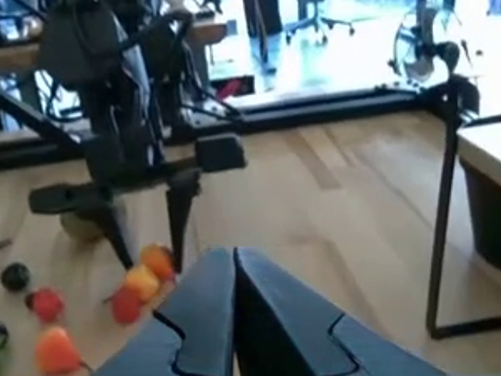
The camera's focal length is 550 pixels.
Query: How wide is the fruit at (57, 358), for grasping purposes? Use meters.
Result: The fruit at (57, 358) is roughly 0.027 metres across.
Query: Which has the larger distance to the camera, the fruit at (57, 358) or the berry at (17, 275)?
Result: In this photo, of the fruit at (57, 358) and the berry at (17, 275), the more distant one is the berry.
